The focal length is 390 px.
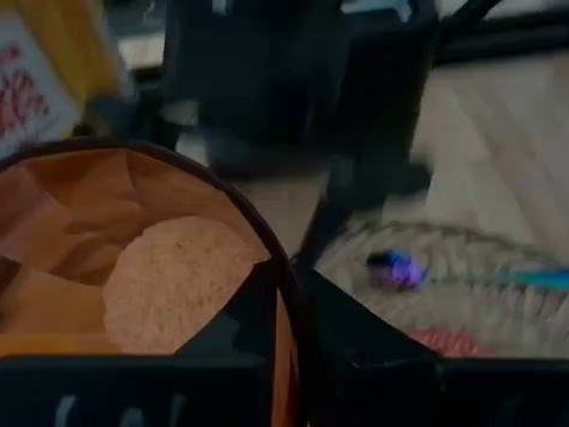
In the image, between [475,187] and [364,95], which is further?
[475,187]

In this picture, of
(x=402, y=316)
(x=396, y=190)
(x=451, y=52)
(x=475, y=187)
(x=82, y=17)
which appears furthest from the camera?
(x=451, y=52)

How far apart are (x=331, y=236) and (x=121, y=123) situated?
0.126 m

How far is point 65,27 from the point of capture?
235mm

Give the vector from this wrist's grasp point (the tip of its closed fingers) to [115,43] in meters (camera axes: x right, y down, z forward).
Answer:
(-0.122, -0.142, 0.156)

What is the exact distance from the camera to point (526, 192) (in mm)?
405

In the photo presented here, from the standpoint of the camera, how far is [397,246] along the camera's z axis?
1.216 feet

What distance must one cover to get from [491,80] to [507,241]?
251mm

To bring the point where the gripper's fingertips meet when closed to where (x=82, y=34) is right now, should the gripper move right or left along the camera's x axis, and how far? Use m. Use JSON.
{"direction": "left", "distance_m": 0.136}

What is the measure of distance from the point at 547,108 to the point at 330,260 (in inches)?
13.12

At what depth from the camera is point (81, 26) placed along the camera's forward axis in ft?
0.792

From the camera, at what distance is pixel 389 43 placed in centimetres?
32.1

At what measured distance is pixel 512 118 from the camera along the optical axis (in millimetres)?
471

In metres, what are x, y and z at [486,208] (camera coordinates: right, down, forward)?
(0.199, -0.005, 0.397)

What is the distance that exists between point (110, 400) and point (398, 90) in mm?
374

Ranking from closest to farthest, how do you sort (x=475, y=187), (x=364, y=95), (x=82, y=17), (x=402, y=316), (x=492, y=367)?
1. (x=492, y=367)
2. (x=82, y=17)
3. (x=402, y=316)
4. (x=364, y=95)
5. (x=475, y=187)

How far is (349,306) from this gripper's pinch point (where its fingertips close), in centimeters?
3.3

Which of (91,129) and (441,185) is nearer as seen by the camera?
(91,129)

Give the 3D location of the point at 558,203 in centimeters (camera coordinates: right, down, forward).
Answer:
(26.8, -1.0, 39.6)

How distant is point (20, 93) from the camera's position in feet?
0.796

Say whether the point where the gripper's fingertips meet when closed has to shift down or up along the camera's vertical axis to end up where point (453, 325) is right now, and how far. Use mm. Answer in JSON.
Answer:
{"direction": "down", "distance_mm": 72}

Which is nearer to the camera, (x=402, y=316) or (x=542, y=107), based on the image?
(x=402, y=316)

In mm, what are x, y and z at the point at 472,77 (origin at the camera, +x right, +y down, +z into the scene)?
(243, -177, 520)

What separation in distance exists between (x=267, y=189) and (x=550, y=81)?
38.5 cm

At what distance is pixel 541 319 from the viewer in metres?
0.324

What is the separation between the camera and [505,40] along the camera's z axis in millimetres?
533

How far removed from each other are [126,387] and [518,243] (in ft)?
1.332
